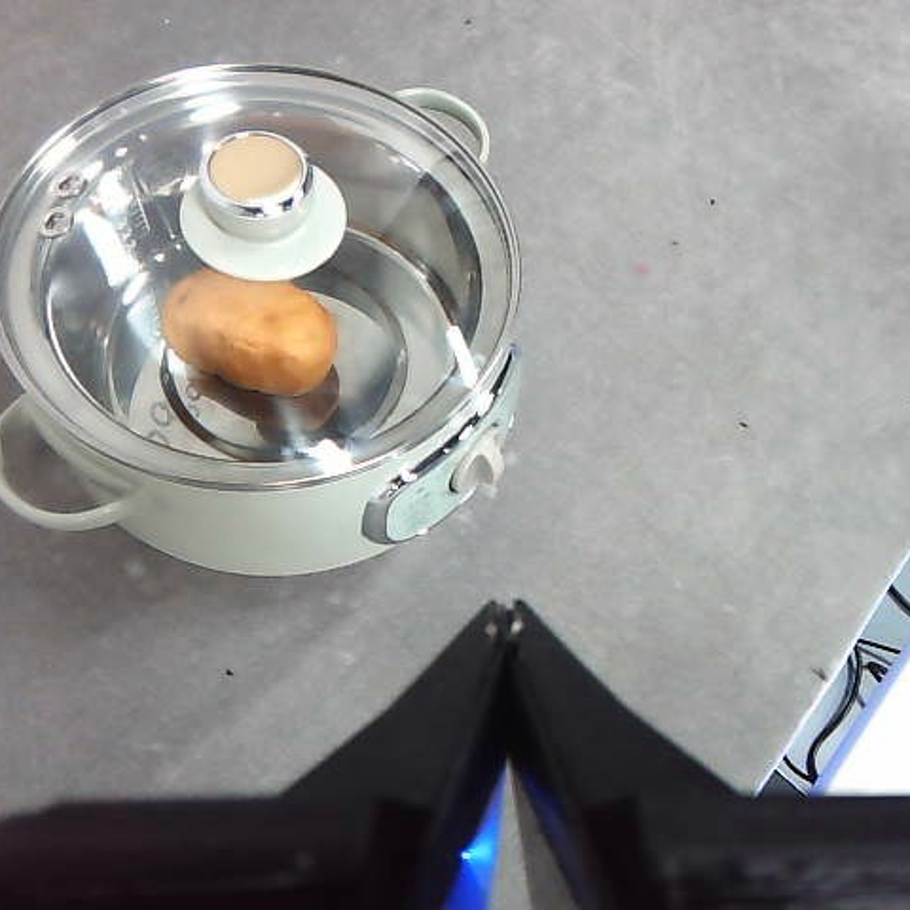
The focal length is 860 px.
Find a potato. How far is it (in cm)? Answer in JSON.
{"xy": [266, 336], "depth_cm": 42.7}
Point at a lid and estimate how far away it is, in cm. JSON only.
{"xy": [245, 171], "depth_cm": 35.9}
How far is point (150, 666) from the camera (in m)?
0.45
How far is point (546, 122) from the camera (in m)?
0.65
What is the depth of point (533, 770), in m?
0.10
